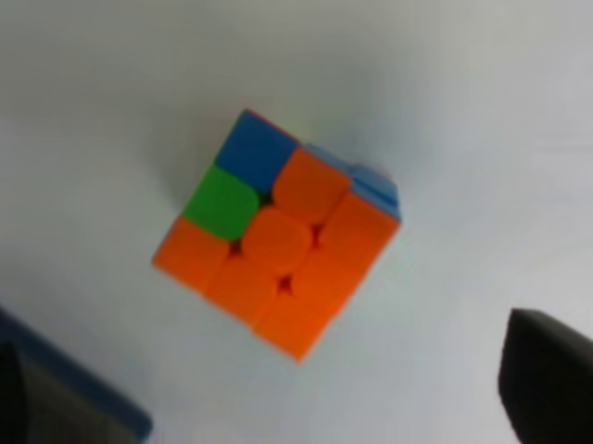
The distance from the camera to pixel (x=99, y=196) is 23.3 centimeters.
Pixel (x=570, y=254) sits 21.5 centimeters from the camera.
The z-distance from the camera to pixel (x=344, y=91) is 21.2 centimeters.
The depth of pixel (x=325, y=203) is 15.9 centimeters.
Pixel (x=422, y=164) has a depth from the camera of 21.5 centimeters.
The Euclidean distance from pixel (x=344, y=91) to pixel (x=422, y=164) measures 4.0 centimeters.
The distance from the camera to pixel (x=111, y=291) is 24.2 centimeters.
